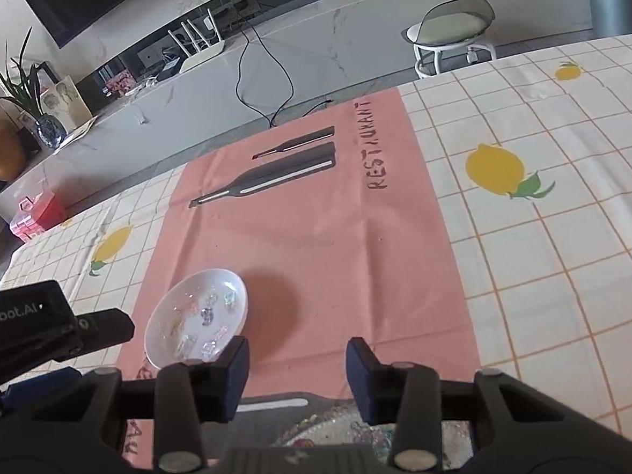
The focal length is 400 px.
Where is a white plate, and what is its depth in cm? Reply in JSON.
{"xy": [202, 313], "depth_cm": 31.2}
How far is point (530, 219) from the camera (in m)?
0.243
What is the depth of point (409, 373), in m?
0.089
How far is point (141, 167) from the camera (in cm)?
164.9
